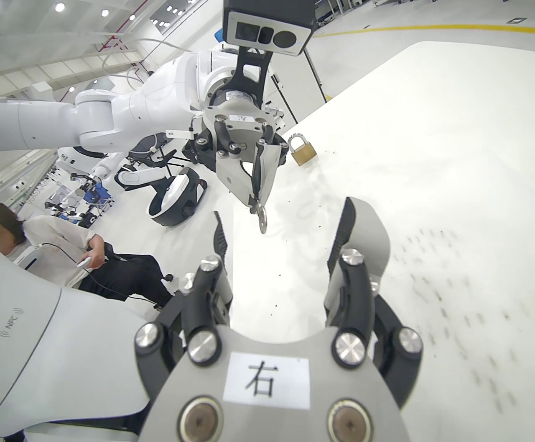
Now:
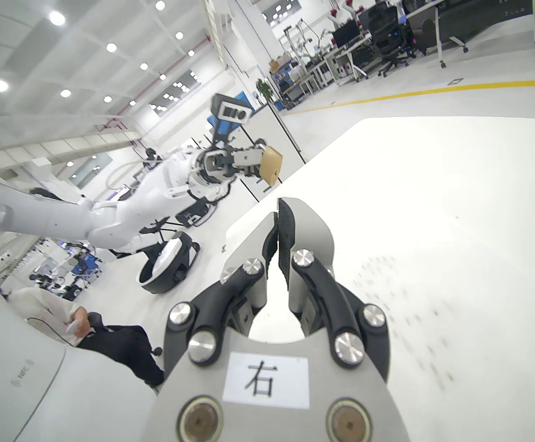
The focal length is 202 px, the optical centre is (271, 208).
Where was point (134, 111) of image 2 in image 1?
[135, 28]
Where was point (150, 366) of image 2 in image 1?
[161, 292]
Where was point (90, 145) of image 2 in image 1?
[89, 67]
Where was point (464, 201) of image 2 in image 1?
out of view
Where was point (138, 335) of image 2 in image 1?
[149, 264]
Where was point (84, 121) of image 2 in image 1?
[81, 40]
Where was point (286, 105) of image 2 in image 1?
[311, 24]
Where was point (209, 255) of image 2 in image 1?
[216, 193]
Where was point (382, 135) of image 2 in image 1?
[448, 63]
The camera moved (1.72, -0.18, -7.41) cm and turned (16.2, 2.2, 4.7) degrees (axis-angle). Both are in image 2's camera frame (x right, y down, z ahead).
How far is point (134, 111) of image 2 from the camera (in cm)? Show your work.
In image 1: (135, 28)
Lens distortion: too large to triangulate
Depth by eye: about 574.7 cm
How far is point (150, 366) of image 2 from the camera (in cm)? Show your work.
In image 1: (161, 292)
Lens distortion: too large to triangulate
Depth by eye: about 115.4 cm
